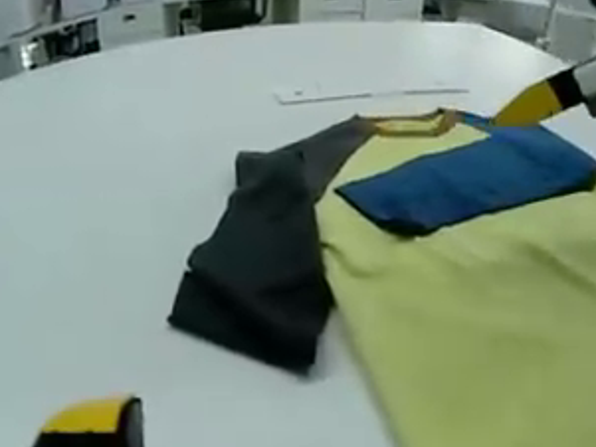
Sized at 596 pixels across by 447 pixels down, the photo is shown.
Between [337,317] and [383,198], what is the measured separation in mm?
134

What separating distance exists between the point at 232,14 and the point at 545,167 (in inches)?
126.20

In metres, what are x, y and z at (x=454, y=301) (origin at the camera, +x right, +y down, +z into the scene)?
(0.103, 0.052, 0.260)

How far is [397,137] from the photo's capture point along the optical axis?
454 millimetres

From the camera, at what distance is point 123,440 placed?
87mm

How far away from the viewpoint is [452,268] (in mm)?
287

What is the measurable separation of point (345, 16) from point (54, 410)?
8.247 feet

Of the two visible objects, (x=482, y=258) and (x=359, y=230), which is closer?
(x=482, y=258)

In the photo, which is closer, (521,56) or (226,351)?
(226,351)

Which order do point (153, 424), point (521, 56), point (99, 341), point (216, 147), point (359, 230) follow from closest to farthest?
1. point (153, 424)
2. point (99, 341)
3. point (359, 230)
4. point (216, 147)
5. point (521, 56)

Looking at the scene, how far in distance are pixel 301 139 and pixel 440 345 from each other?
0.987 ft

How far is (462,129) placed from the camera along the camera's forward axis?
0.472 m

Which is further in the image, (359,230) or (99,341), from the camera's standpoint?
(359,230)

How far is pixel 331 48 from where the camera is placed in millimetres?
819

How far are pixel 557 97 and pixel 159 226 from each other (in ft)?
1.122

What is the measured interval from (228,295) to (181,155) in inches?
9.55

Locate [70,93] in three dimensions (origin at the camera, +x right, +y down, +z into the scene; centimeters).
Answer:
(-45.7, -24.7, 70.5)

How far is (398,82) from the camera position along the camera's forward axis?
0.629 meters

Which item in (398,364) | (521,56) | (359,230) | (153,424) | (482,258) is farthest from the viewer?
(521,56)

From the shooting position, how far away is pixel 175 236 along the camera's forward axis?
337 millimetres

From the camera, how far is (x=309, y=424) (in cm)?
20.2

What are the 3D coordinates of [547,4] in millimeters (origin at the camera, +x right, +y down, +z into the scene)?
(1581, -1495, 2140)

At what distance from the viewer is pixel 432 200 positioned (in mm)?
349
